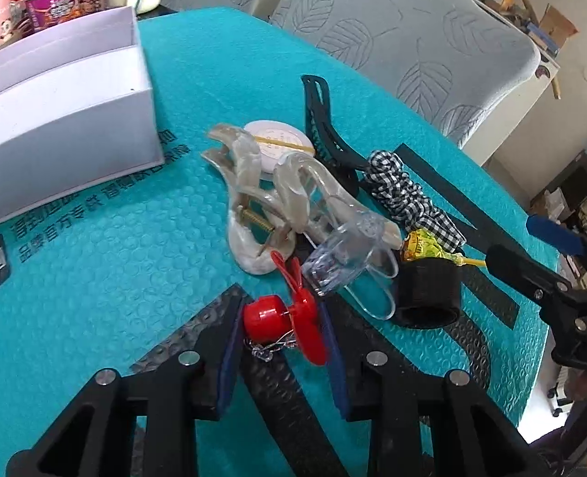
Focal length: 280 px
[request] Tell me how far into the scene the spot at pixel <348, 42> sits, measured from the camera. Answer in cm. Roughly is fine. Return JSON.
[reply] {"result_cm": 37}
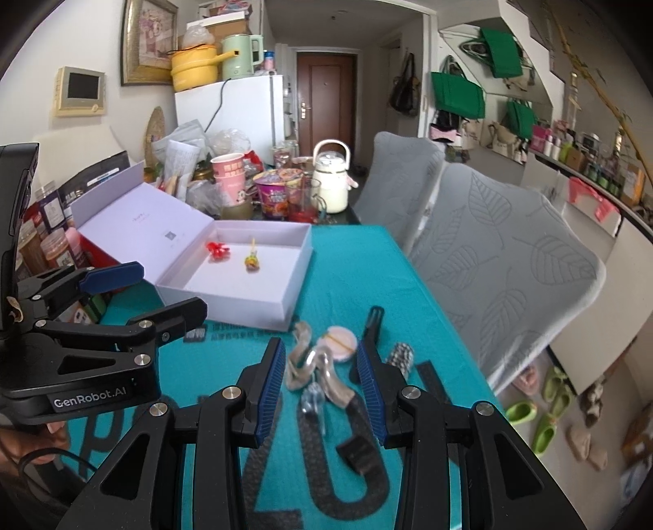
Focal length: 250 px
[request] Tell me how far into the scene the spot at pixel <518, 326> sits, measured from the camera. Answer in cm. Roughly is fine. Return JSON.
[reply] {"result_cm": 34}
